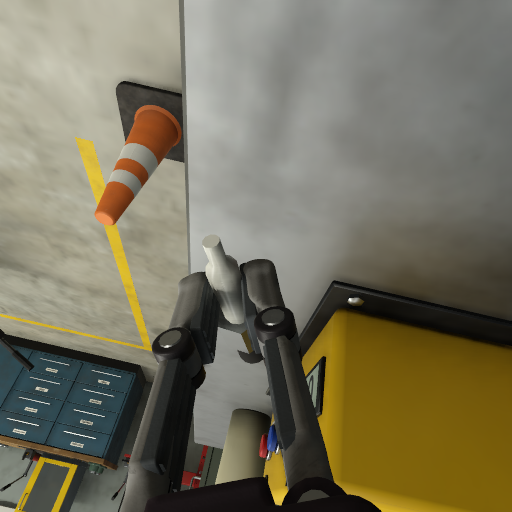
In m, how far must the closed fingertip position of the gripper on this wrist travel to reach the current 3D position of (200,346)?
0.021

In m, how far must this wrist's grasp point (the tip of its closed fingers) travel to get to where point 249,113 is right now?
0.088

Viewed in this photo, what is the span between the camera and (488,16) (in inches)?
4.58

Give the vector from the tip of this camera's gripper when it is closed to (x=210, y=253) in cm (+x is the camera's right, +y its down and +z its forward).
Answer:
(-0.6, -1.9, -1.1)

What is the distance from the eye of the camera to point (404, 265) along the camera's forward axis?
0.224 meters

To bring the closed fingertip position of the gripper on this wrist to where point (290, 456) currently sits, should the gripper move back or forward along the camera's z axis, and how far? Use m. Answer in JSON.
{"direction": "back", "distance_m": 0.058}

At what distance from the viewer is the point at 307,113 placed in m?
0.155

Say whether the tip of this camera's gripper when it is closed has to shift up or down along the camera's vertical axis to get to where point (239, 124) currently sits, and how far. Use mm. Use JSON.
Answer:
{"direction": "up", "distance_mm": 79}

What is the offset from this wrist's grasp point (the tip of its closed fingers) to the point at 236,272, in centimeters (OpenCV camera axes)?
(0.3, -1.2, -0.2)

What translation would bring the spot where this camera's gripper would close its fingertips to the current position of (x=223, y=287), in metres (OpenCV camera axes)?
(-0.002, -0.007, -0.002)

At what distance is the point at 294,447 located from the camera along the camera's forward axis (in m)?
0.071

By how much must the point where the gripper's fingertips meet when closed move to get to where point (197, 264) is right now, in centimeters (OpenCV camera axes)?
(-3.4, -1.2, 13.9)

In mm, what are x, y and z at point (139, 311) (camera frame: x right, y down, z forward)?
(-842, 401, 2591)

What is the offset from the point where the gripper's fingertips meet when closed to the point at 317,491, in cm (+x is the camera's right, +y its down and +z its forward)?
(1.9, 2.0, -7.0)

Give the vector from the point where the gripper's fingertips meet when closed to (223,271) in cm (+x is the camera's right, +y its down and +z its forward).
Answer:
(-0.2, -1.3, -0.5)

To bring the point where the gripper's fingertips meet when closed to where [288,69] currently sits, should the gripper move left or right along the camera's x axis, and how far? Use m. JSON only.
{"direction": "right", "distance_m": 0.022}

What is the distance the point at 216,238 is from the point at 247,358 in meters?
0.075

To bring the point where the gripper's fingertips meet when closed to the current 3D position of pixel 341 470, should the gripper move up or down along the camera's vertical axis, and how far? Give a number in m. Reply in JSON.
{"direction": "down", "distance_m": 0.102}
